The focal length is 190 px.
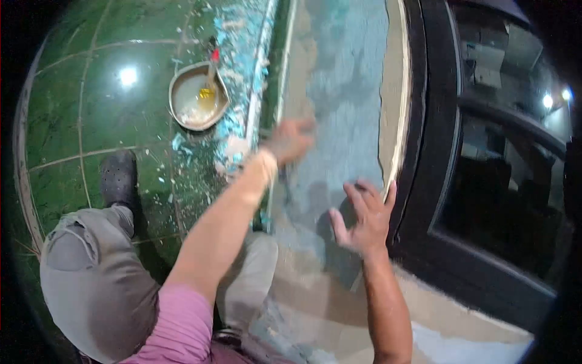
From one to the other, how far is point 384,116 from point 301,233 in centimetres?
37.8

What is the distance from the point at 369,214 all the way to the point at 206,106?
1.606ft

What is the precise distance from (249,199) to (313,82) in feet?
1.054

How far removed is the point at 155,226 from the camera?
1.565 ft

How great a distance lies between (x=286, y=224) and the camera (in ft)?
1.892

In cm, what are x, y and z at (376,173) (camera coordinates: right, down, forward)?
(16.0, -2.1, 32.8)

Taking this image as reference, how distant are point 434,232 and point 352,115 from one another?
0.933 feet

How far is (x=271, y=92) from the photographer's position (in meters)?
0.541

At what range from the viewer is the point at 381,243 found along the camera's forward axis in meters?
0.305

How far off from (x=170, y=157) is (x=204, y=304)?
0.435 m

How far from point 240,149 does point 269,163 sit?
0.324 m

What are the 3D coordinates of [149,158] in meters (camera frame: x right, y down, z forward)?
(-0.404, -0.072, 0.411)

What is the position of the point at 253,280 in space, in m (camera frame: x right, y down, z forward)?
(-0.114, 0.279, 0.485)

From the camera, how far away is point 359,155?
0.355 metres

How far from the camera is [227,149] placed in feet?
1.882

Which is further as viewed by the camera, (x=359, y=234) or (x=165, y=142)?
(x=165, y=142)

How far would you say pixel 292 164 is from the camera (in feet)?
1.151

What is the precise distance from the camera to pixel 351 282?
1.320 feet

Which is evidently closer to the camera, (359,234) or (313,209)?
(359,234)

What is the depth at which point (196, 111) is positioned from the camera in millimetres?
450
